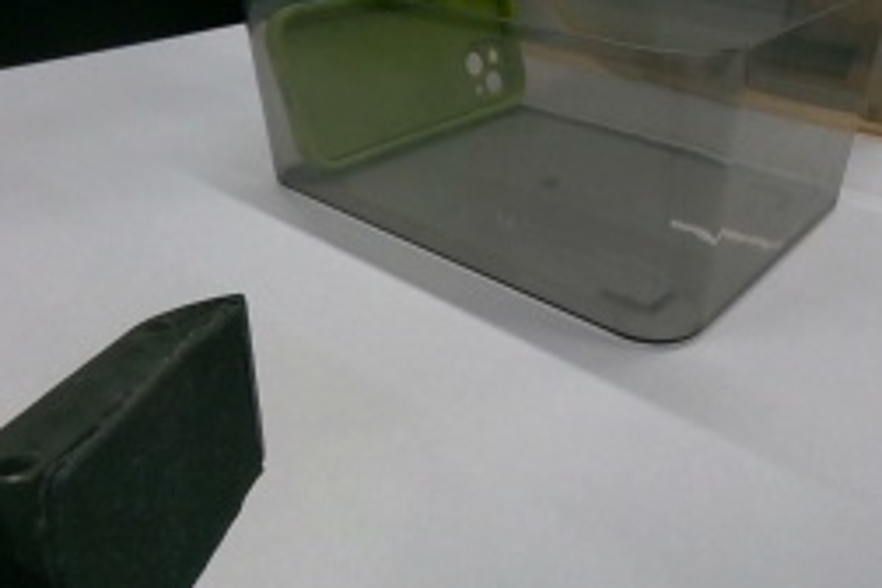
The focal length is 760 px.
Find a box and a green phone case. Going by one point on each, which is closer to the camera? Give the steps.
Box: pixel (568, 99), depth ≈ 23.1 cm
Green phone case: pixel (397, 57), depth ≈ 27.3 cm
Depths: 23.1 < 27.3
Closer: box
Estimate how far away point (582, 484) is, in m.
0.204
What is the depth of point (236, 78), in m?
0.506
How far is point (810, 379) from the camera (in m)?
0.244
